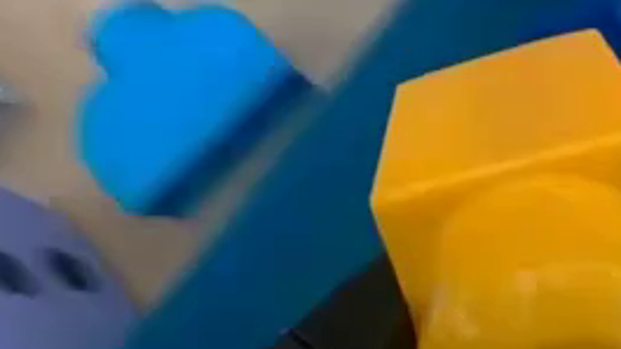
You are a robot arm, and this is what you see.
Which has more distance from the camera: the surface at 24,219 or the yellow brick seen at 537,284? the surface at 24,219
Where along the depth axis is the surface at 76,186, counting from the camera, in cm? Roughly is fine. 27cm
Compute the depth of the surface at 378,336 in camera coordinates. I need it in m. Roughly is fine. 0.07m
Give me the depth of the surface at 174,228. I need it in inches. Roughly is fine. 10in
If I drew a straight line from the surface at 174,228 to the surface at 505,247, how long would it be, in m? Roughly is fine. 0.20m
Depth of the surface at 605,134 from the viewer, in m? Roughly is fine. 0.08m
